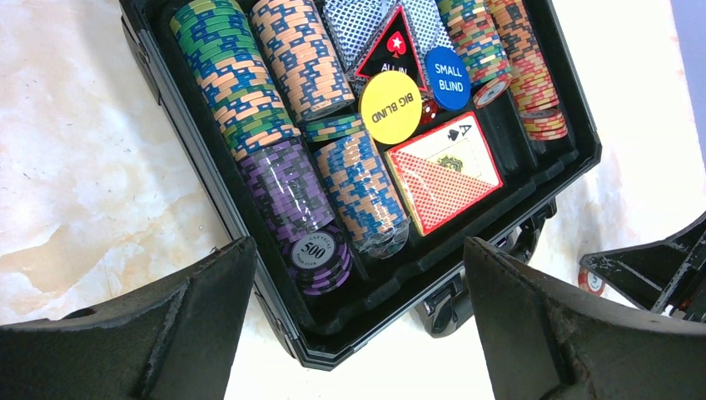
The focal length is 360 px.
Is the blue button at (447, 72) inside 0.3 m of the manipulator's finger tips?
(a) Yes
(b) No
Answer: a
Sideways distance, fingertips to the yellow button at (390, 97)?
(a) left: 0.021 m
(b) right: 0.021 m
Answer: b
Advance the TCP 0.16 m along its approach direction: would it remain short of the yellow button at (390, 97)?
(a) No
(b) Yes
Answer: a
